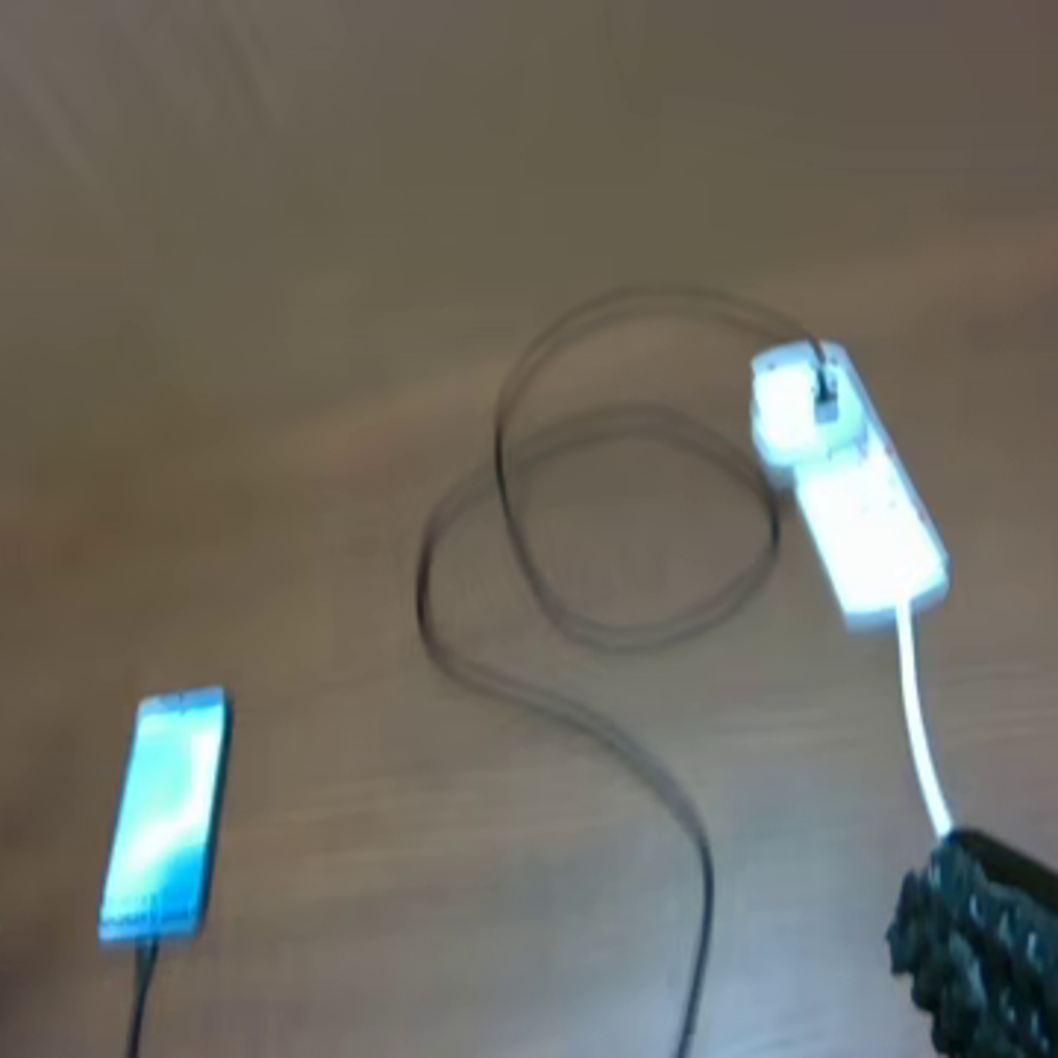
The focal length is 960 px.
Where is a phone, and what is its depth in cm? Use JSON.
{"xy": [157, 891], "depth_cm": 61.5}
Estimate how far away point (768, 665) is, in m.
0.59
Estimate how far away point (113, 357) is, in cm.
80.6
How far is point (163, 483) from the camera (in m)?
0.87
